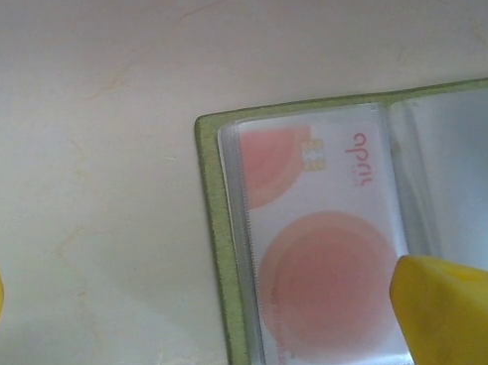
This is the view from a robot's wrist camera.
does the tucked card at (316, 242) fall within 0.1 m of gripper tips yes
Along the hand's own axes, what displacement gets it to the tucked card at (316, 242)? 0.045 m right / 0.026 m down / 0.041 m forward
